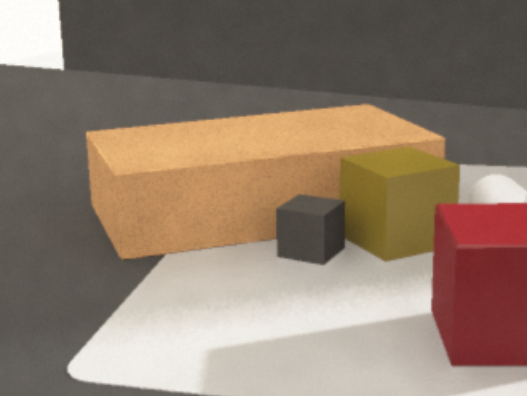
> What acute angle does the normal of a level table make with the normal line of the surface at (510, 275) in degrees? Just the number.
90
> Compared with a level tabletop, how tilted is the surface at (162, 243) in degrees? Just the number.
90
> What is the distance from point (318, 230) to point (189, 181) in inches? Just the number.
2.9
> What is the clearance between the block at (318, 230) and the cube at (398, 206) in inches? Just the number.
0.3
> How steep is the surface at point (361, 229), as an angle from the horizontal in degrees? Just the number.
90
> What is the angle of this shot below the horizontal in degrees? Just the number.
18
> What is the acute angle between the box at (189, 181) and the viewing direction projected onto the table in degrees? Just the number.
71
